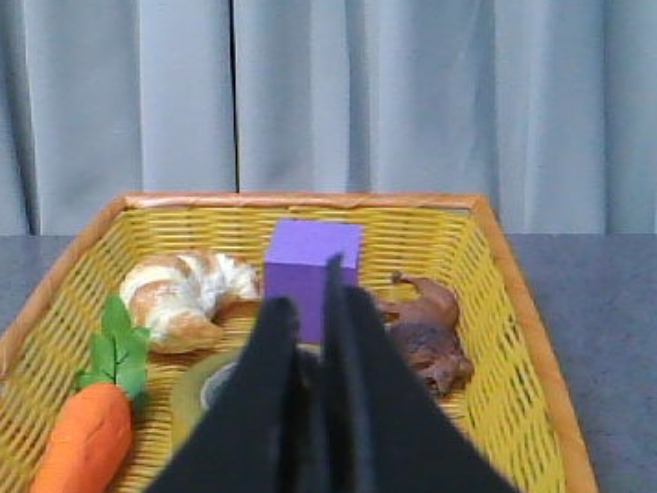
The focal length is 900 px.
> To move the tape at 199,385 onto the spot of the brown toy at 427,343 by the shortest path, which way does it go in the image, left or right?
right
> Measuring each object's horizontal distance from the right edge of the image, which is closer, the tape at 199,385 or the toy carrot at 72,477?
the tape
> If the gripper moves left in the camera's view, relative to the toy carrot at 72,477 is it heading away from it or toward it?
toward it
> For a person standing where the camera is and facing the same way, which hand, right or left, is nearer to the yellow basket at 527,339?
right
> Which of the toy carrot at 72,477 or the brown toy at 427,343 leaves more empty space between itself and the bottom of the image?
the brown toy
